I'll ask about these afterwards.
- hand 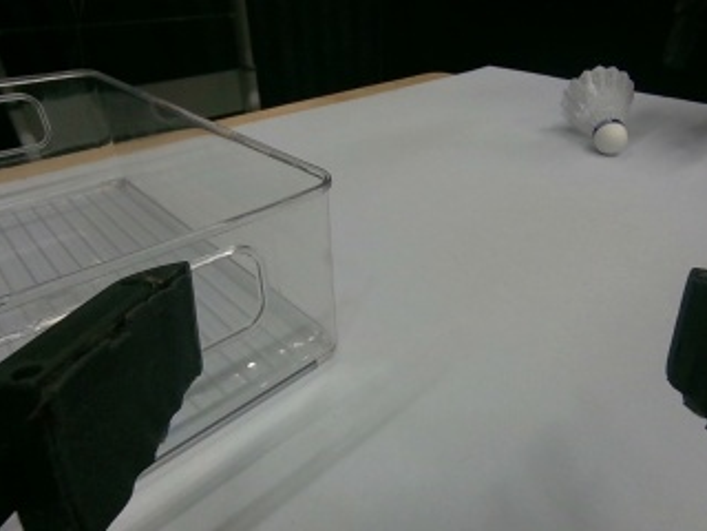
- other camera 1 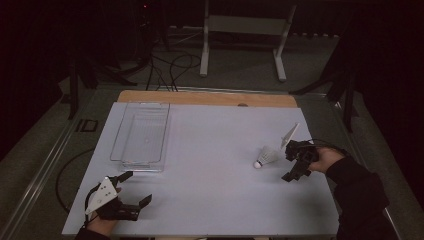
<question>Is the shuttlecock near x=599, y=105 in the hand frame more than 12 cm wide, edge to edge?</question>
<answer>No.</answer>
